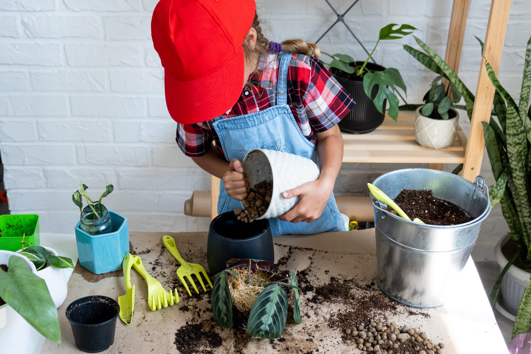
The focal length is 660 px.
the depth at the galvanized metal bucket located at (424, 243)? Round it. Around 141 cm.
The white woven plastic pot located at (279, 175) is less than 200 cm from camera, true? yes
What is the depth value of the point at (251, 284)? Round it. 142 cm.
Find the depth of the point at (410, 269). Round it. That's 145 cm.
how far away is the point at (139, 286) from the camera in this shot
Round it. The depth is 152 cm.
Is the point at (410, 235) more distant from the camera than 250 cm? no
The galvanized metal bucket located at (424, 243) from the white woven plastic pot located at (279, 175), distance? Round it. I'd say 34 cm.
